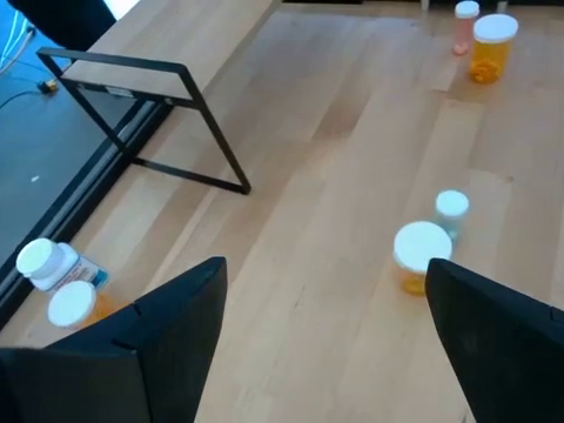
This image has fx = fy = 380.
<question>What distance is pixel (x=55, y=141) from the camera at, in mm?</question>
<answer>It's roughly 2125mm from the lens.</answer>
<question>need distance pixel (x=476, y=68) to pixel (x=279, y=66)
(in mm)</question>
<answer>Approximately 280mm.</answer>
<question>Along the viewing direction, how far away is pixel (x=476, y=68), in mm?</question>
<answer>Close to 466mm.</answer>
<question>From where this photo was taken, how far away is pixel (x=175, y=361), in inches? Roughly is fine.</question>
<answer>It's 3in away.</answer>
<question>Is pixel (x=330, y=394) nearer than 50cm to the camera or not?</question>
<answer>yep</answer>
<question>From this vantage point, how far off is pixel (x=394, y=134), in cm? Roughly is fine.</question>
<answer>I'd say 46cm.</answer>
